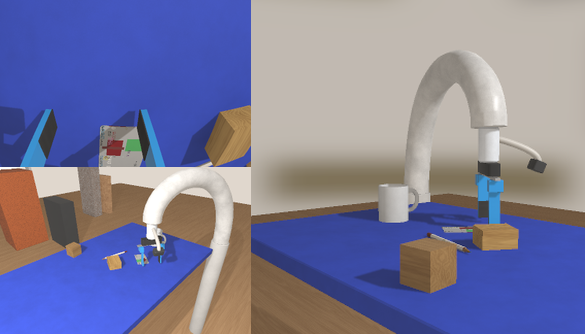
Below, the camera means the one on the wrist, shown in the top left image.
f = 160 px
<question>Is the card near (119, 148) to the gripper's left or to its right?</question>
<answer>Right, judging by the image.</answer>
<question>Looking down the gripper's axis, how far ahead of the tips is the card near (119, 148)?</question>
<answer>7 millimeters or so.</answer>
